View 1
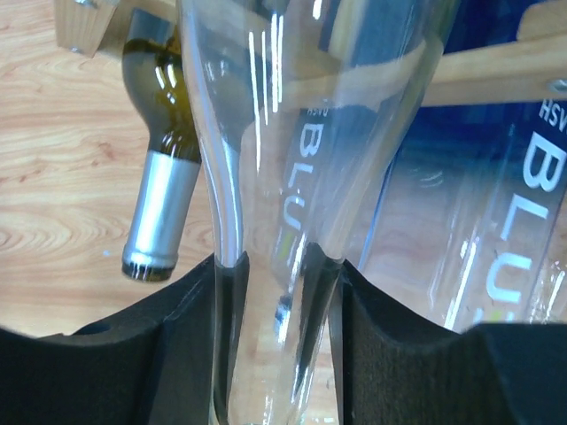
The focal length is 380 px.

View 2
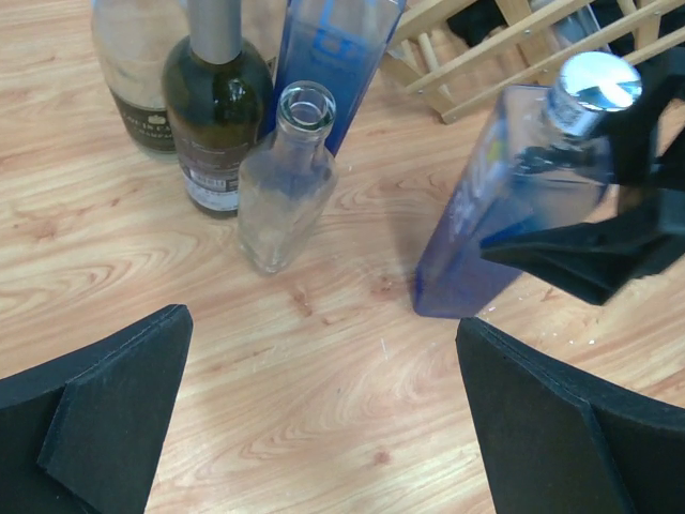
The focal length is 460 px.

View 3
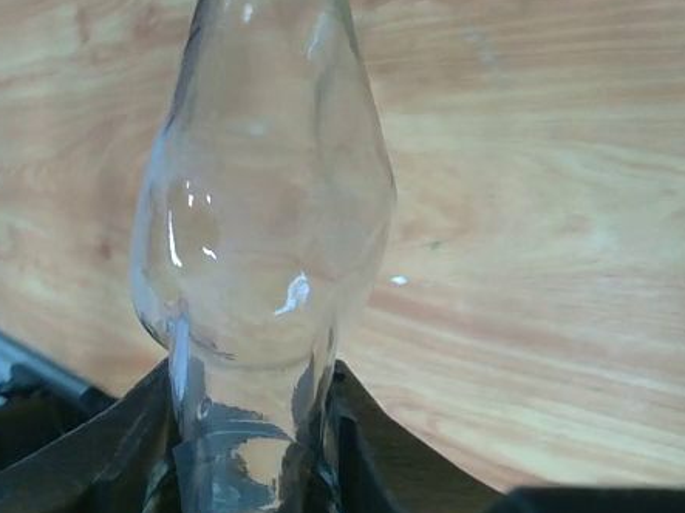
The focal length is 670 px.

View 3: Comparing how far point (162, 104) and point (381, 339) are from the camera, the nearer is point (381, 339).
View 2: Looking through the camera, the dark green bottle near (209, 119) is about 294 mm away.
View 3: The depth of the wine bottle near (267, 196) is 121 mm.
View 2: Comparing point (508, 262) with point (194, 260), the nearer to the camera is point (508, 262).
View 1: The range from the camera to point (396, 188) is 180 mm.
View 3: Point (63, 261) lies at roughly 534 mm from the camera.
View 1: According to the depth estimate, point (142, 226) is 203 mm from the camera.
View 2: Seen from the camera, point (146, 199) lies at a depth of 457 mm.
